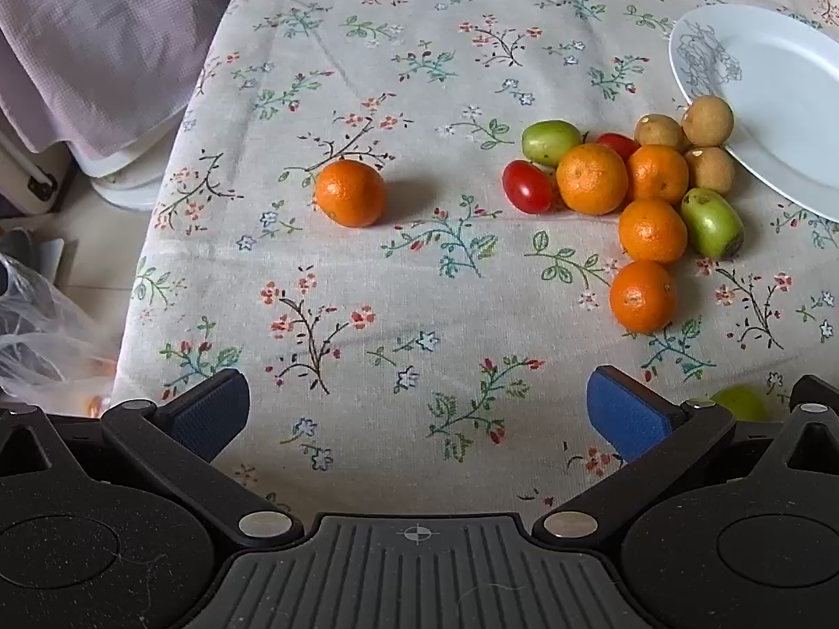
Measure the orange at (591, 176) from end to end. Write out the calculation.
Physical span ≈ 3.3 cm
Edge pixels: (591, 143), (591, 214)
Apparent span = 214 - 143 = 71 px
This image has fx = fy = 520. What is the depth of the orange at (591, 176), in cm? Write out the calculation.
Depth = focal length * physical span / apparent span = 520 * 3.3 / 71 = 24.2 cm
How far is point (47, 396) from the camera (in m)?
0.423
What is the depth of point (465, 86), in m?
0.300
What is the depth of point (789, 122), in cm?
26.6
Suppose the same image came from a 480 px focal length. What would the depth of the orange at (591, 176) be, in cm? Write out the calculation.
Depth = focal length * physical span / apparent span = 480 * 3.3 / 71 = 22.3 cm
